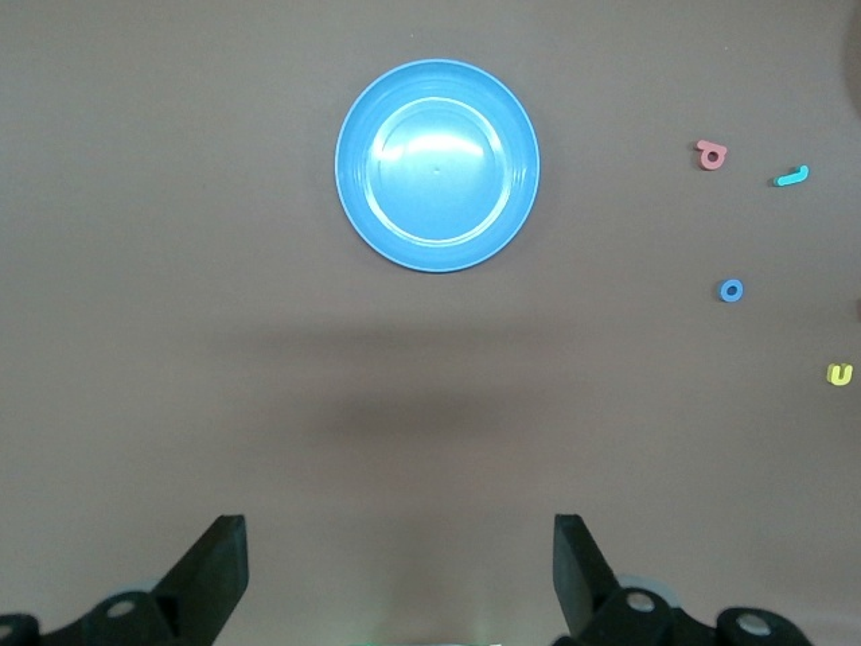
Find the gripper displacement, left-right and up-down in the camera view, that aligns it with the blue plate located at column 437, row 144.
13 mm right / 212 mm up

Report the distance the blue plate located at column 437, row 144 lies ahead of the fingertips along the gripper's heading.
roughly 369 mm

